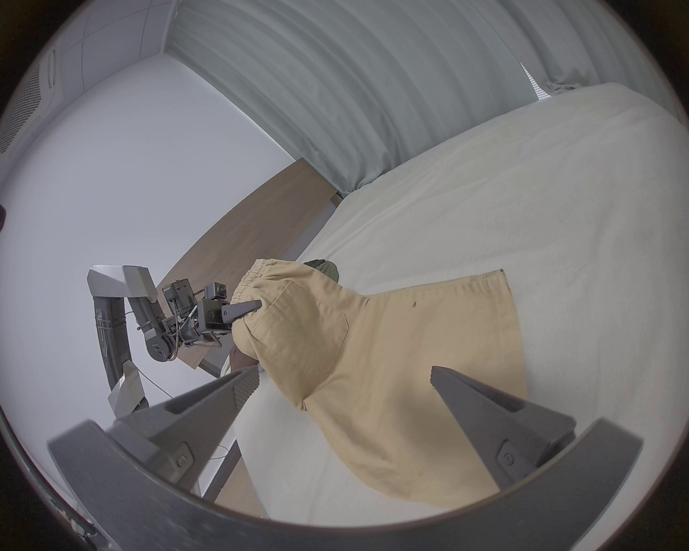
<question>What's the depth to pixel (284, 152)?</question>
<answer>126.9 cm</answer>
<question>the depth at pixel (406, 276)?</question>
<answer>33.6 cm</answer>
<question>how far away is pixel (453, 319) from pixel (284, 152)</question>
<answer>160.1 cm</answer>
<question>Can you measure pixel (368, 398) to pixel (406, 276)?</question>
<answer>21.7 cm</answer>
